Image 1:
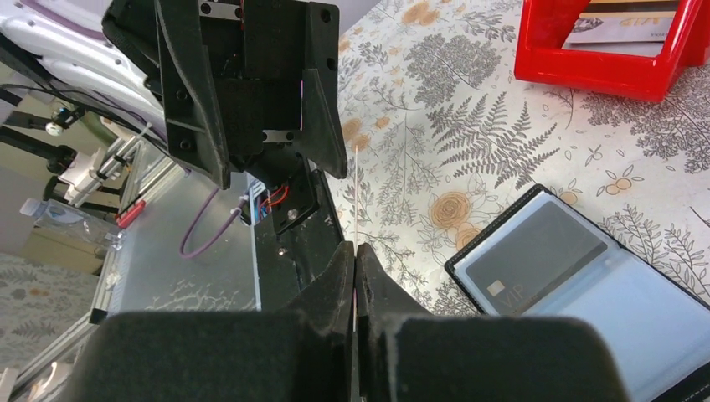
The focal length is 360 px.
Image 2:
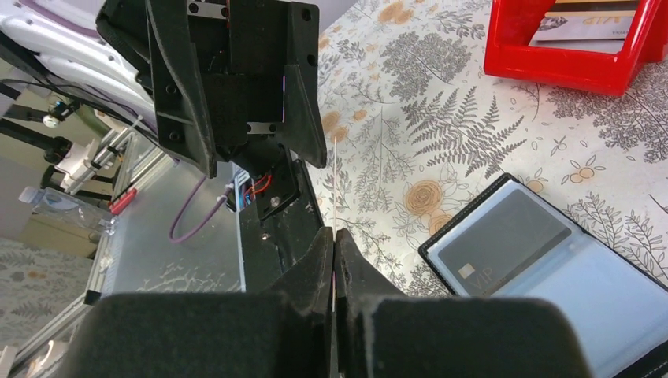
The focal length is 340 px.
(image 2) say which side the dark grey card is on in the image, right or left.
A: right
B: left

A

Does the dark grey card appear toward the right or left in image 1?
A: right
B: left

A

